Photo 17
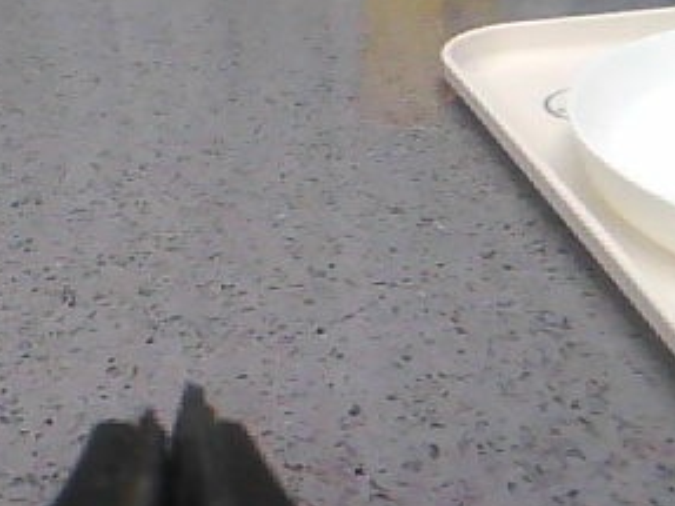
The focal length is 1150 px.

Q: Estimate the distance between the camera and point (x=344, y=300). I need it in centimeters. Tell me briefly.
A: 29.4 cm.
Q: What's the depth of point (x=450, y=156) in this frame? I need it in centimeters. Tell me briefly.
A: About 37.6 cm from the camera.
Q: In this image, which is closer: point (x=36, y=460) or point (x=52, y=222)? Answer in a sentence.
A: It's point (x=36, y=460).
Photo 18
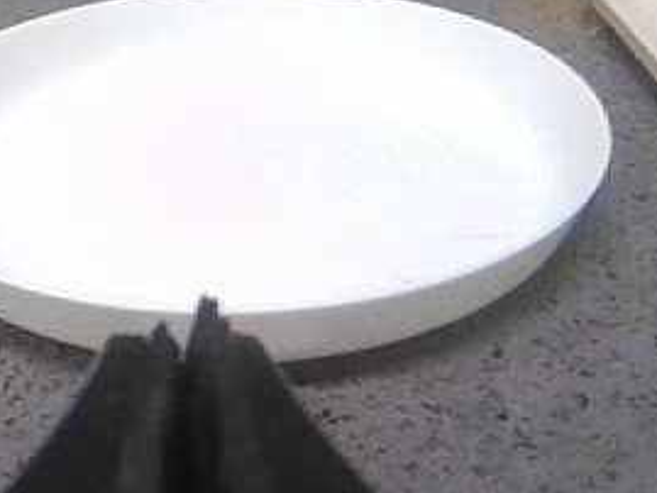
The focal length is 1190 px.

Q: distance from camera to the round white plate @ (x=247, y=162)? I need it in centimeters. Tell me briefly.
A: 32.4 cm.
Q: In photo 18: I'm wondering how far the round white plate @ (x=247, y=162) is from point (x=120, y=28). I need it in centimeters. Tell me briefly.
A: Straight line: 8.8 cm.
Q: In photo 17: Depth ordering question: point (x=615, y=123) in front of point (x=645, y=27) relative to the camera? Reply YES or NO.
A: YES
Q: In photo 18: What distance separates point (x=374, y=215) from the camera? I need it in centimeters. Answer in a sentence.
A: It's 30.0 cm away.
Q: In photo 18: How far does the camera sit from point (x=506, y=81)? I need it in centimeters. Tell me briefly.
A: Around 34.5 cm.
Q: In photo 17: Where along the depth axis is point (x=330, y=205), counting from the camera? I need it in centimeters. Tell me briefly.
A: 34.4 cm, roughly.
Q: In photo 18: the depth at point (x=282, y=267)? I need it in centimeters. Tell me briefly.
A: Close to 28.0 cm.
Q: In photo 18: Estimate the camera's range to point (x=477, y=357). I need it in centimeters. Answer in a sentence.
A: It's 25.3 cm away.
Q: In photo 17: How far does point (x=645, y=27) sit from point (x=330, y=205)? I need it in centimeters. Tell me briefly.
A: Around 18.5 cm.
